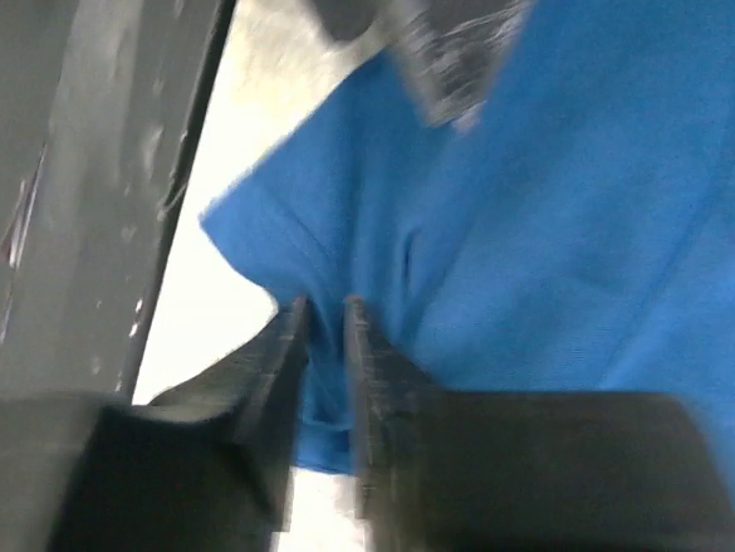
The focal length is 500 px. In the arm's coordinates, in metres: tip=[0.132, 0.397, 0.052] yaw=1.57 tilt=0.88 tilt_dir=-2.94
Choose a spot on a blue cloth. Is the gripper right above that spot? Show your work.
Blue cloth: pixel (540, 249)
Spot straight below the gripper: (351, 296)
Offset right in the image ≈ 0.065 m
Offset up in the image ≈ 0.018 m
Image right, in the arm's axes = (cos(yaw), sin(yaw)) = (cos(1.57), sin(1.57)) = (0.001, 1.000)
Image up, in the arm's axes = (-sin(yaw), cos(yaw)) = (-1.000, 0.001)
Move = offset right × image right + offset up × image up = 0.065 × (0.001, 1.000) + 0.018 × (-1.000, 0.001) = (-0.018, 0.065) m
Target = tip + move = (0.132, 0.397) + (-0.018, 0.065) = (0.114, 0.462) m
Distance to move = √((-0.018)² + 0.065²) = 0.067 m
Lined up (within 0.02 m)? 0.067 ≥ 0.02, so no
